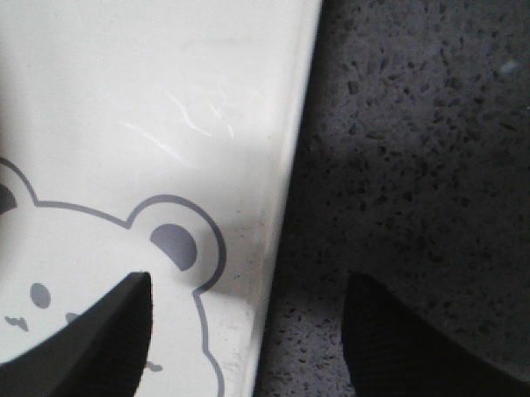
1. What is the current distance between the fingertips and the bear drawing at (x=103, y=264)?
~0.063 metres.
